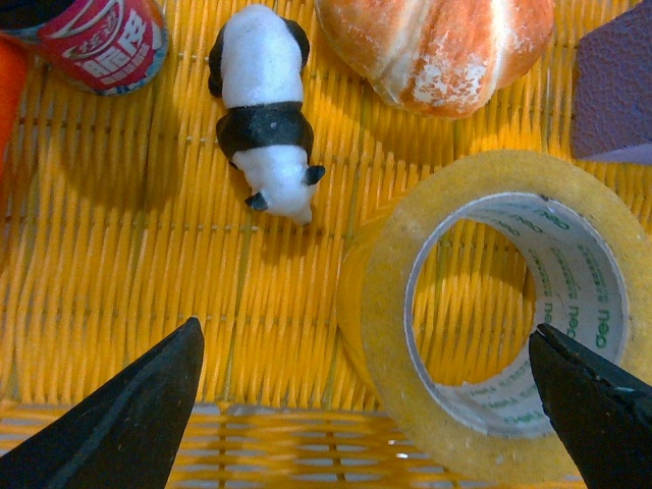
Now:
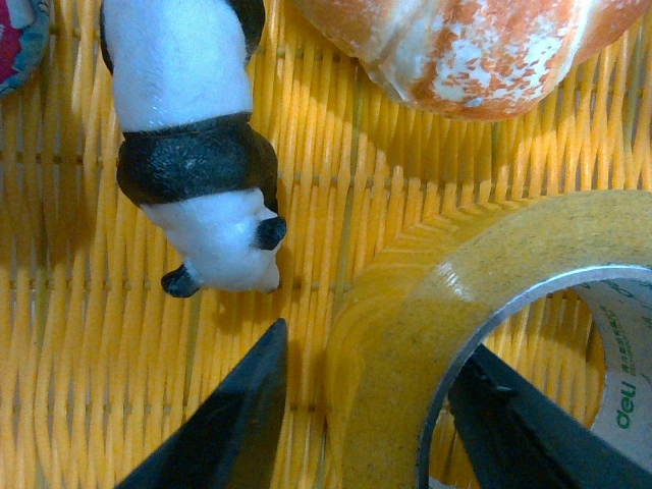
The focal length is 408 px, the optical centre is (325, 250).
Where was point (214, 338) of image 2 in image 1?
[259, 267]
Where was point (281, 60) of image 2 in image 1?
[313, 80]
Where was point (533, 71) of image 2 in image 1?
[471, 85]
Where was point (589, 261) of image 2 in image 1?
[503, 189]
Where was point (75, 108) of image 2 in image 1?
[175, 104]
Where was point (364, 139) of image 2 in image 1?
[367, 133]
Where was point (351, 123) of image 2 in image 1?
[359, 122]
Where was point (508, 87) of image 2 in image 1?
[458, 94]
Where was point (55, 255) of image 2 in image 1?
[151, 203]
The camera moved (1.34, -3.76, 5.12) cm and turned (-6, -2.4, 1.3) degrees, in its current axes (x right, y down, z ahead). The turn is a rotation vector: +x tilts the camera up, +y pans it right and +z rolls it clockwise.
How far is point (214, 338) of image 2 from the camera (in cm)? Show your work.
In image 1: (259, 267)
Lens distortion: small
Without the rotation = (259, 267) rotated by (6, 2.4, -1.3) degrees = (276, 226)
Disparity in y = 226 - 338 = -112 px
Pixels from centre = 226 - 250 = -24 px
Depth = (focal length × move down - pixels from centre × move ahead) / disparity = (408 × (-3.76) - (-24) × 5.12) / (-112) = (-1534.08 - (-122.88)) / (-112) = -1411.2 / (-112) = 12.6 cm
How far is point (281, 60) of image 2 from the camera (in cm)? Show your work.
In image 1: (313, 80)
Lens distortion: small
Without the rotation = (313, 80) rotated by (6, 2.4, -1.3) degrees = (325, 28)
Disparity in x = 325 - 281 = 44 px
Pixels from centre = 325 - 325 = 0 px
Depth = (focal length × move right - pixels from centre × move ahead) / disparity = (408 × 1.34 - 0 × 5.12) / 44 = (546.72 - 0) / 44 = 546.72 / 44 = 12.4 cm
